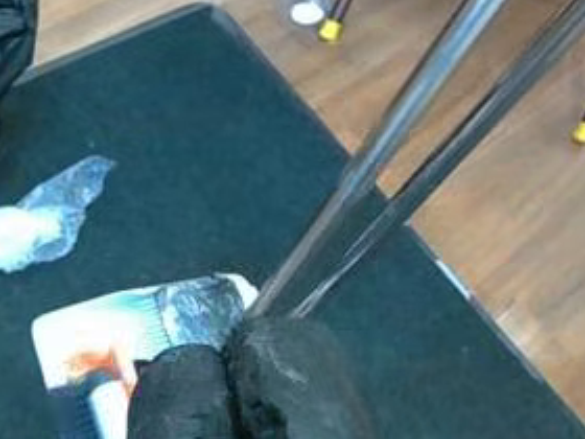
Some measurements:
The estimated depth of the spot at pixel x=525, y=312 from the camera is 44.6 in.
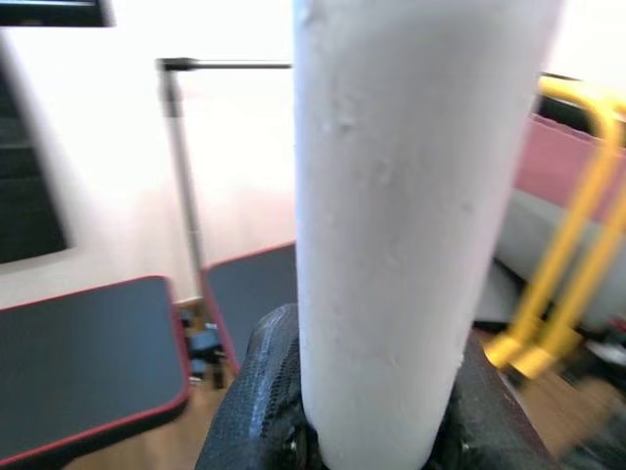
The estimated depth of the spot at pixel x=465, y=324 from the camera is 2.6 in.
